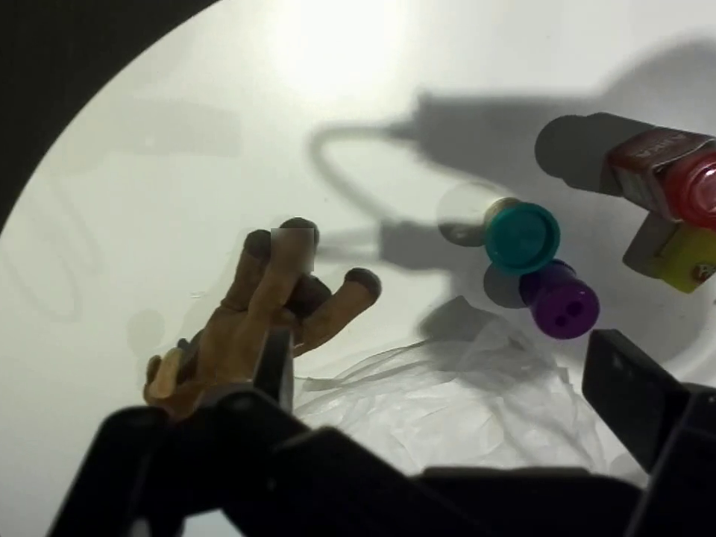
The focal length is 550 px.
the white plastic bag seen at (x=447, y=411) vs point (x=60, y=61) closest	the white plastic bag seen at (x=447, y=411)
camera proximity point (x=573, y=169) vs point (x=181, y=432)	point (x=181, y=432)
point (x=517, y=80) vs point (x=380, y=403) farther	point (x=380, y=403)
point (x=653, y=74) depth estimate	39.8 centimetres
point (x=517, y=80) to the white plastic bag seen at (x=447, y=411) dist	28.0 centimetres
point (x=66, y=395) camera distance	52.4 centimetres
